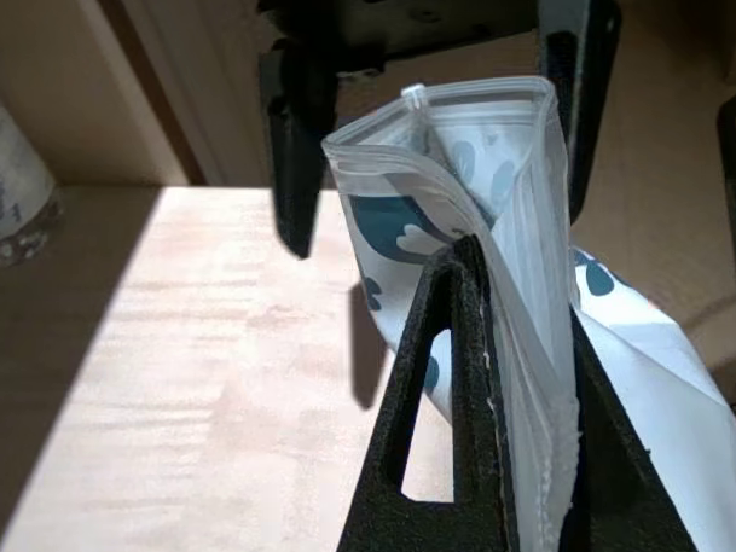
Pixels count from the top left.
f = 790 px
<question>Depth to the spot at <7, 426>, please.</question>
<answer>393 millimetres</answer>
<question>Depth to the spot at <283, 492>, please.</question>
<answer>346 millimetres</answer>
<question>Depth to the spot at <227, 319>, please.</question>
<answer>409 millimetres</answer>
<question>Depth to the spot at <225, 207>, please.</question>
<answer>456 millimetres</answer>
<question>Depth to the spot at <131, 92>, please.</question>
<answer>413 millimetres</answer>
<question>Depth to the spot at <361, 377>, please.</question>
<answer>375 millimetres</answer>
